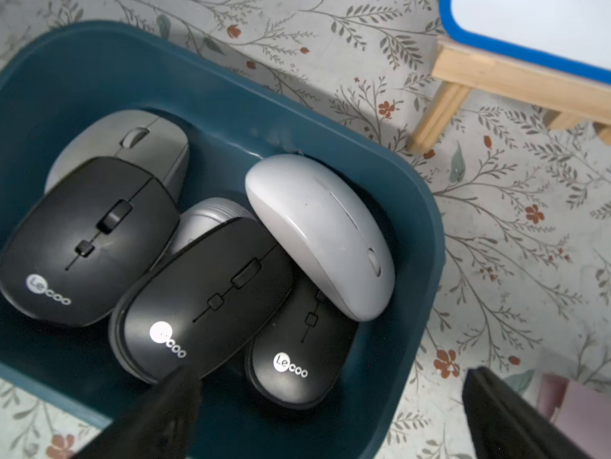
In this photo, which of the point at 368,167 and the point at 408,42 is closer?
the point at 368,167

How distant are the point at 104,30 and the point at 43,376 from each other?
163 millimetres

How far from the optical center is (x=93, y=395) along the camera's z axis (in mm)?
146

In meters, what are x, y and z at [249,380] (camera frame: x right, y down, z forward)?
(-0.031, 0.080, 0.174)

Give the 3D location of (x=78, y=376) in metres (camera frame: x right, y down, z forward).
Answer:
(-0.107, 0.065, 0.153)

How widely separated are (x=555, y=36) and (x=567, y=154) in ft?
0.46

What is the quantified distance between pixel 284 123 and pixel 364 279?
0.315ft

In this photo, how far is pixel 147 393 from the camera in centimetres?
8.9

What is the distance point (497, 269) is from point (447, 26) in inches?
6.26

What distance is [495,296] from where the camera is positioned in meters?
0.20

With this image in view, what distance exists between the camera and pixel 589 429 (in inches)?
6.73

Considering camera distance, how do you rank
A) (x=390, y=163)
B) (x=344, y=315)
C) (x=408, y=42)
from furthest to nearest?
(x=408, y=42), (x=344, y=315), (x=390, y=163)

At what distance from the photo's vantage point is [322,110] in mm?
225

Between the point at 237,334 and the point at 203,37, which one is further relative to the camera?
the point at 203,37

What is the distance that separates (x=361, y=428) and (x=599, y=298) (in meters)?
0.21

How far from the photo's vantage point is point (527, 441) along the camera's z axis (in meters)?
0.06

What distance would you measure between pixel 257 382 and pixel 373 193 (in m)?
0.12

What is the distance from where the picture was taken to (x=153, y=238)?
16.2 cm

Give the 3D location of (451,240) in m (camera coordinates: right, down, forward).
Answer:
(0.111, 0.007, 0.208)

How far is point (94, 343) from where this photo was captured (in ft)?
0.59

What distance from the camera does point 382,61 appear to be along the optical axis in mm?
229

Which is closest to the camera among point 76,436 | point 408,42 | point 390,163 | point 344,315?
point 390,163

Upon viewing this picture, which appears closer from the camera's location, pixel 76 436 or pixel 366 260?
pixel 366 260
